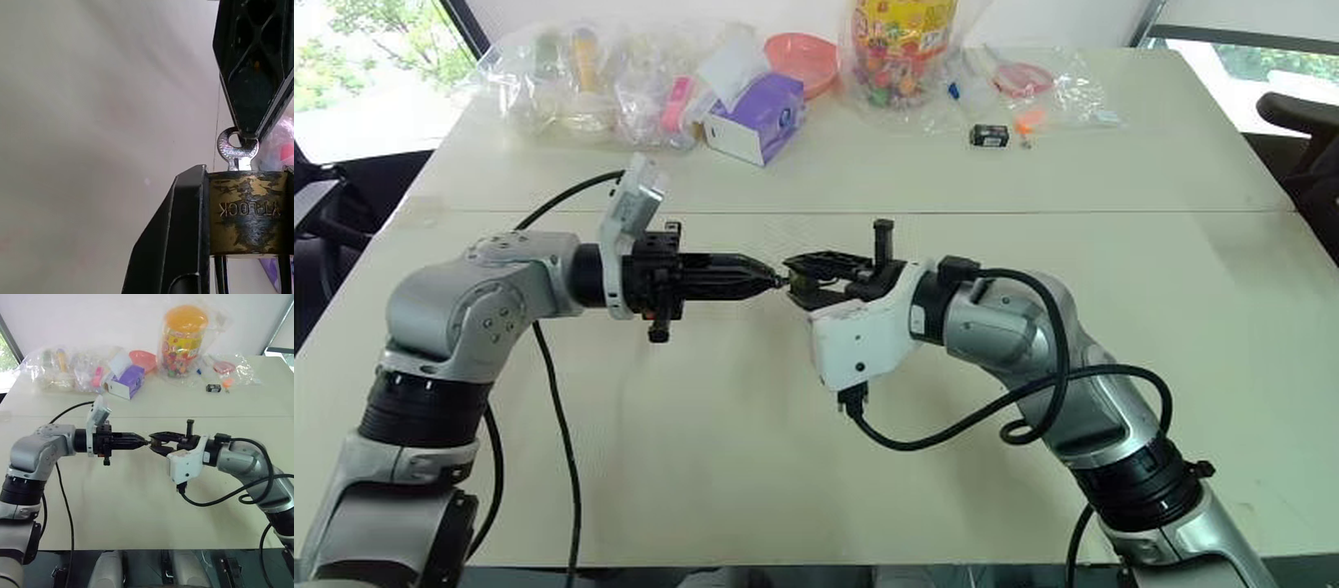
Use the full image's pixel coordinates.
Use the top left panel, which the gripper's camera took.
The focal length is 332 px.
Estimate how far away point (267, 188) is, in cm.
9.3
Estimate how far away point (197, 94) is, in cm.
33.8
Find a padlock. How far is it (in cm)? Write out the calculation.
Pixel: (249, 223)
Endpoints: (248, 171), (248, 254)
Size in pixels = 254 - 171 = 83 px
Actual size: about 2.3 cm
Depth = focal length * actual size / size in pixels = 332 * 2.3 / 83 = 9.2 cm
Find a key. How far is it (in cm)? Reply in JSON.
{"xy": [237, 151], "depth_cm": 10.4}
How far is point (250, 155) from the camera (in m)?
0.104
